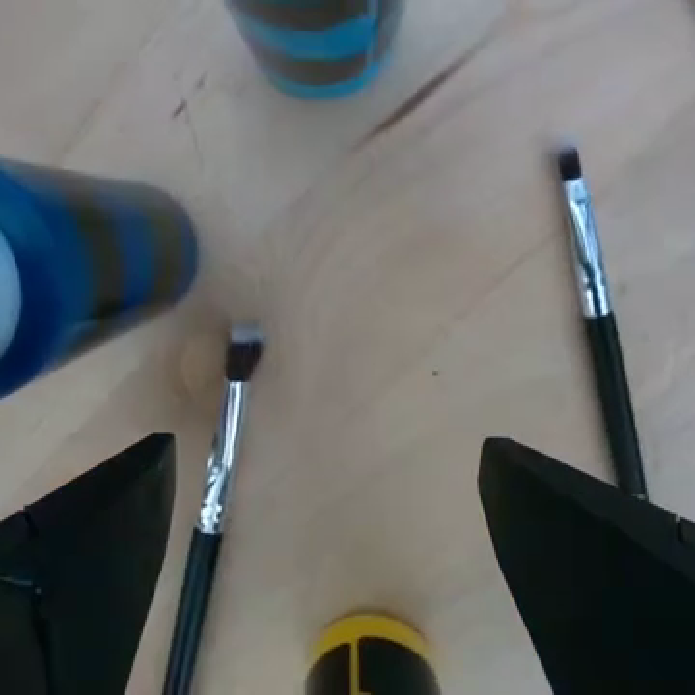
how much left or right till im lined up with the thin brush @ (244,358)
1.6 cm to the left
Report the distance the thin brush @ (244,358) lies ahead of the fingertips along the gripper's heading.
4.7 cm
